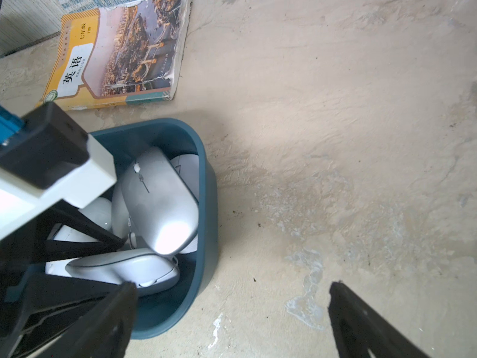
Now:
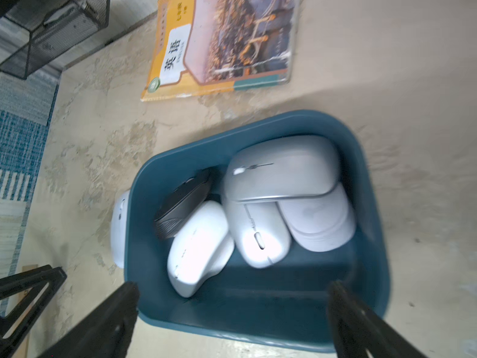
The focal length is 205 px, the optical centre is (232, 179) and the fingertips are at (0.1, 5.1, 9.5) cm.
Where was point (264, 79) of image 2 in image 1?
[151, 95]
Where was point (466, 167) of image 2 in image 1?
[289, 164]
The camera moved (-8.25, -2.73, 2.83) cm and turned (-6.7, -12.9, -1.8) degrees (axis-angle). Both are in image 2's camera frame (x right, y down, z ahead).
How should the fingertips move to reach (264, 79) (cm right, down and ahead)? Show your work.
Match in image 1: (151, 95)
Lens distortion: small
Without the rotation = (151, 95) rotated by (6.7, 12.9, 1.8) degrees = (201, 70)
Parallax in x = 201 - 264 = -63 px
Pixels from centre = 201 - 232 = -31 px
Depth = (focal length · move right - pixels from centre · move ahead) / parallax = (205 · (-8.25) - (-31) · 2.83) / (-63) = (-1691.25 - (-87.73)) / (-63) = -1603.52 / (-63) = 25.5 cm
Right of the camera ≈ 4.0 cm
Down from the camera ≈ -11.5 cm
Offset = (right, down, depth) - fingertips = (4.0, -11.5, 25.5) - (0.1, 5.1, 9.5) = (3.9, -16.6, 16.0) cm
Would closing now pinch that exact spot? no
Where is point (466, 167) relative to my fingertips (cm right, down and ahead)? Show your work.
Match in image 1: (289, 164)
Lens distortion: small
Without the rotation = (289, 164) rotated by (6.7, 12.9, 1.8) degrees = (345, 140)
Parallax in x = 345 - 466 = -121 px
Pixels from centre = 345 - 232 = 113 px
Depth = (focal length · move right - pixels from centre · move ahead) / parallax = (205 · (-8.25) - 113 · 2.83) / (-121) = (-1691.25 - 319.79) / (-121) = -2011.04 / (-121) = 16.6 cm
Right of the camera = (x - centre x) · depth / focal length = (466 - 232) · 16.6 / 205 = 18.9 cm
Down from the camera = (y - centre y) · depth / focal length = (167 - 179) · 16.6 / 205 = -1.0 cm
Offset = (right, down, depth) - fingertips = (18.9, -1.0, 16.6) - (0.1, 5.1, 9.5) = (18.8, -6.1, 7.1) cm
Would closing now pinch that exact spot? no
